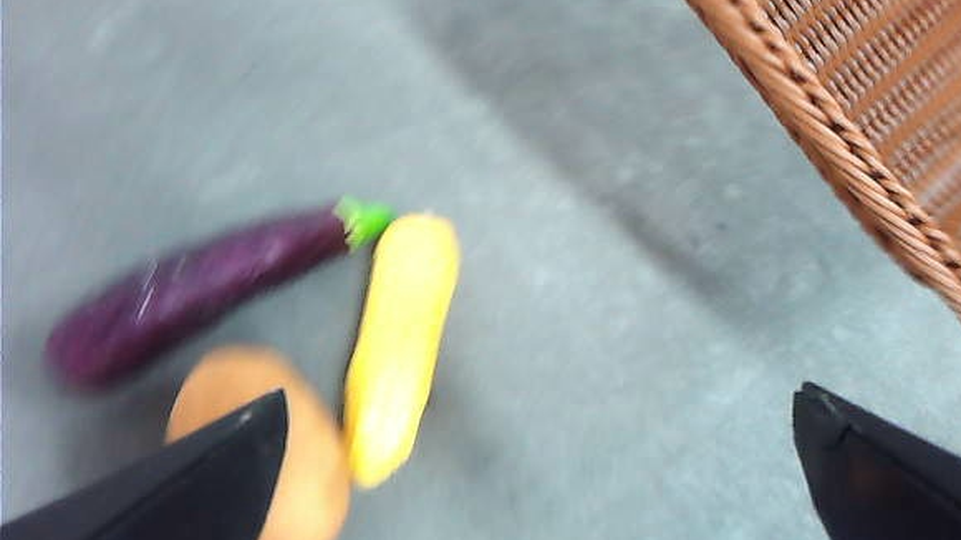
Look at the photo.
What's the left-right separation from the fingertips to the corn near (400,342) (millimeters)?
The lateral offset of the corn near (400,342) from the gripper fingertips is 67 mm to the left.
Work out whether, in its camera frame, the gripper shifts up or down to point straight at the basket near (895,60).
In the camera picture, the vertical way to aim at the basket near (895,60) is up.
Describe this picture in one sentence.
A gripper's two dark fingers reach in over a grey surface holding a purple eggplant, a long yellow item that looks like corn, and a rounded orange-tan item, with the edge of a brown woven basket at the upper right.
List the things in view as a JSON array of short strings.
["purple eggplant with a green top", "long yellow item that looks like corn", "rounded orange-tan item", "brown woven basket", "dark gripper fingers"]
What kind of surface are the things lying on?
They are lying on a plain grey surface with a slightly mottled look.
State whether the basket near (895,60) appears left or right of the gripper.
To grasp the basket near (895,60), the jaws have to slide right.
